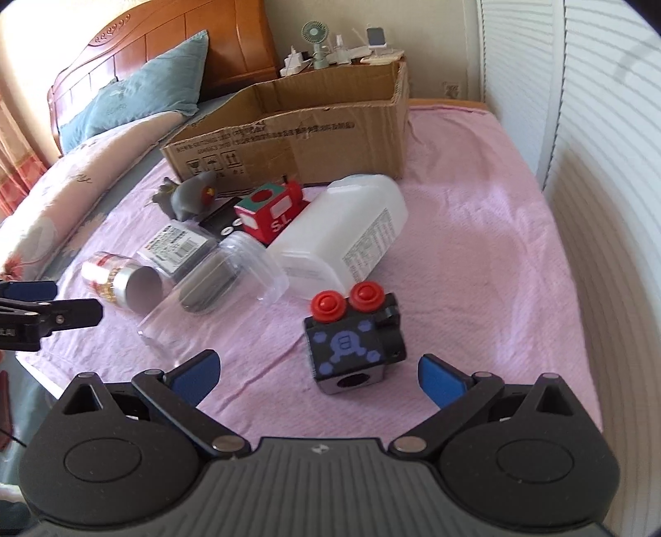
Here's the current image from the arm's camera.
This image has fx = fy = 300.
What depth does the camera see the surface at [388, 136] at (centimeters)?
23.2 centimeters

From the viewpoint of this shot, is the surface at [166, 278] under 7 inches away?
no

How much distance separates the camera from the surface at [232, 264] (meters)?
0.199 meters

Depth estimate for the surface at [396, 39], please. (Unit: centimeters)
95.7 centimeters

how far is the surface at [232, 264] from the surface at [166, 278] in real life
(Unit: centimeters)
10.0 centimeters

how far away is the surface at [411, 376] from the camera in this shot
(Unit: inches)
6.2 inches

